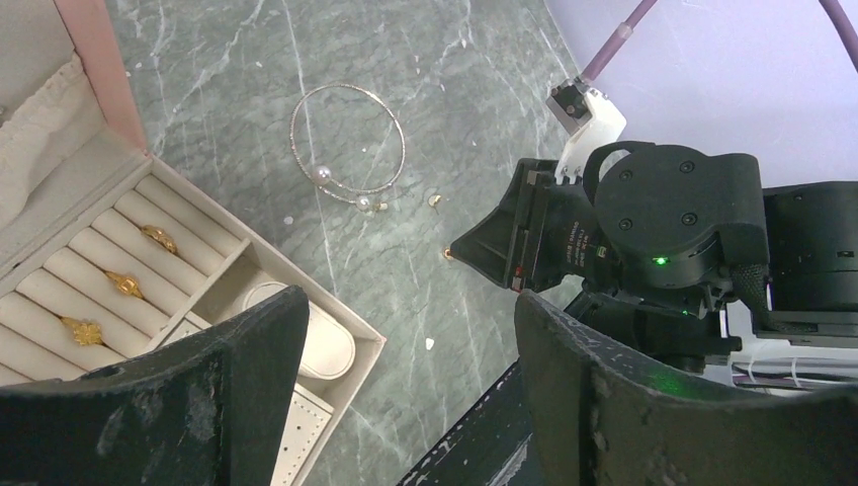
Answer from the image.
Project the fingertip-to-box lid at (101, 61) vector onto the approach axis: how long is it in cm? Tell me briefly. 8.3 cm in the pointing direction.
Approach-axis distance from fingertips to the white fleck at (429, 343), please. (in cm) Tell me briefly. I'd say 9.7 cm.
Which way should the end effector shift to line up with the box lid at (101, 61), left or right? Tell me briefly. From what I can see, left.
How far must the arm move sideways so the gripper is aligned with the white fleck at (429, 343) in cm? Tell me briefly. Looks like 0.6 cm to the right.
